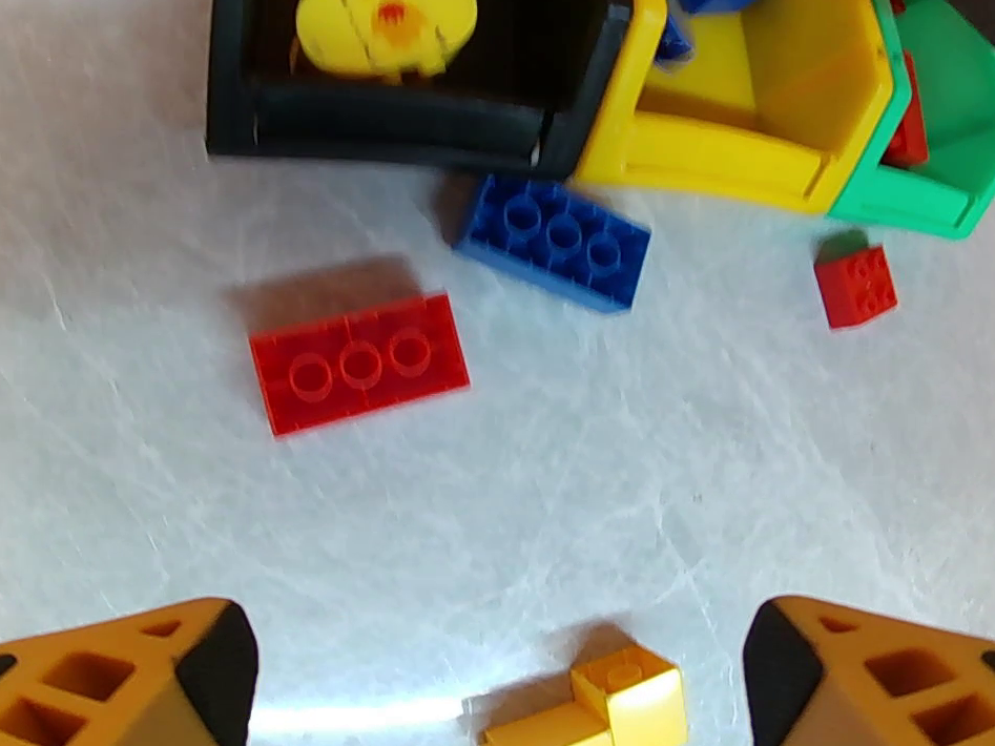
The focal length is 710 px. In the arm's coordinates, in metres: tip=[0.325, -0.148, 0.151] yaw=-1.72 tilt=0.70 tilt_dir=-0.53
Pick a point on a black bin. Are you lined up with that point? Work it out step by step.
Black bin: at (516, 99)
Going straight down, the gripper lands at: (317, 484)
Offset right in the image ≈ 0.053 m
Offset up in the image ≈ 0.121 m
Image right, in the arm's axes = (cos(yaw), sin(yaw)) = (cos(-1.72), sin(-1.72)) = (-0.149, -0.989)
Image up, in the arm's axes = (-sin(yaw), cos(yaw)) = (0.989, -0.149)
Move = offset right · image right + offset up · image up = 0.053 · (-0.149, -0.989) + 0.121 · (0.989, -0.149) = (0.112, -0.070) m
Target = tip + move = (0.325, -0.148) + (0.112, -0.070) = (0.437, -0.218) m
Length of the move = √(0.112² + (-0.070)²) = 0.132 m
Lined up (within 0.02 m)? 0.132 ≥ 0.02, so no
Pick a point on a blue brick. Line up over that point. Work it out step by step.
Blue brick: at (531, 229)
Going straight down, the gripper lands at: (317, 484)
Offset right in the image ≈ 0.067 m
Offset up in the image ≈ 0.086 m
Image right, in the arm's axes = (cos(yaw), sin(yaw)) = (cos(-1.72), sin(-1.72)) = (-0.149, -0.989)
Image up, in the arm's axes = (-sin(yaw), cos(yaw)) = (0.989, -0.149)
Move = offset right · image right + offset up · image up = 0.067 · (-0.149, -0.989) + 0.086 · (0.989, -0.149) = (0.075, -0.079) m
Target = tip + move = (0.325, -0.148) + (0.075, -0.079) = (0.400, -0.227) m
Length of the move = √(0.075² + (-0.079)²) = 0.109 m
Lined up to begin with (within 0.02 m)? 0.109 ≥ 0.02, so no
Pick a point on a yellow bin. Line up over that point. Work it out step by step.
Yellow bin: at (773, 110)
Going straight down, the gripper lands at: (317, 484)
Offset right in the image ≈ 0.191 m
Offset up in the image ≈ 0.152 m
Image right, in the arm's axes = (cos(yaw), sin(yaw)) = (cos(-1.72), sin(-1.72)) = (-0.149, -0.989)
Image up, in the arm's axes = (-sin(yaw), cos(yaw)) = (0.989, -0.149)
Move = offset right · image right + offset up · image up = 0.191 · (-0.149, -0.989) + 0.152 · (0.989, -0.149) = (0.122, -0.212) m
Target = tip + move = (0.325, -0.148) + (0.122, -0.212) = (0.447, -0.360) m
Length of the move = √(0.122² + (-0.212)²) = 0.245 m
Lined up to begin with (within 0.02 m)? 0.245 ≥ 0.02, so no
